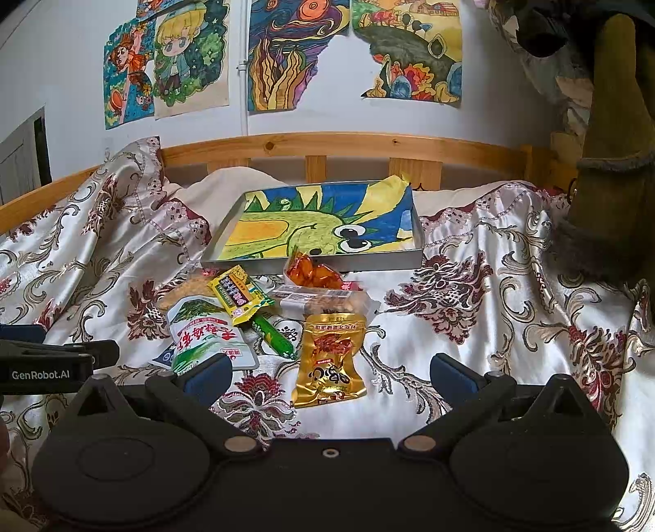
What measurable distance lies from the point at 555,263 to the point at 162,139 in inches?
38.66

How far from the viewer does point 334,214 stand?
1.934 feet

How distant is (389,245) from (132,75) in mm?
931

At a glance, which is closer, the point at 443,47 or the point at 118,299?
the point at 118,299

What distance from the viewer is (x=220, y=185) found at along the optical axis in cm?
63.6

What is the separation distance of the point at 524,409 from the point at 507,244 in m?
0.393

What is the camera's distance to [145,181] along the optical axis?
0.599 metres

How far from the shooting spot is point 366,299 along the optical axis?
1.119ft

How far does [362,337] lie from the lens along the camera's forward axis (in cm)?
29.1

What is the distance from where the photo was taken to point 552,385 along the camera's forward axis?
7.1 cm

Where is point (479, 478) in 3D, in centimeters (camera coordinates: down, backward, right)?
(3.5, -4.2, 2.7)

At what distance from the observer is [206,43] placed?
58.3 cm

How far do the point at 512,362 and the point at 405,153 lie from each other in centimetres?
50.1

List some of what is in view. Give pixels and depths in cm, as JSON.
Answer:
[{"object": "green sausage", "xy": [271, 336], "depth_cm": 32.5}, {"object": "wooden bed rail", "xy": [327, 143], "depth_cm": 63.1}, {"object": "green-white pouch", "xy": [200, 339], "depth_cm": 29.4}, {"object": "yellow bar", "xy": [239, 292], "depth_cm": 37.7}, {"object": "metal tray", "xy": [369, 261], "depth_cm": 43.7}, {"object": "patterned satin bedspread", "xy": [511, 306], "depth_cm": 32.7}]

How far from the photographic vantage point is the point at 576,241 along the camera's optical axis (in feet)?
0.901

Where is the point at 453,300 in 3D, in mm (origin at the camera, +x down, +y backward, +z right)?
(22, -343, 146)

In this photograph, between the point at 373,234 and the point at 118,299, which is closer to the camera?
the point at 118,299
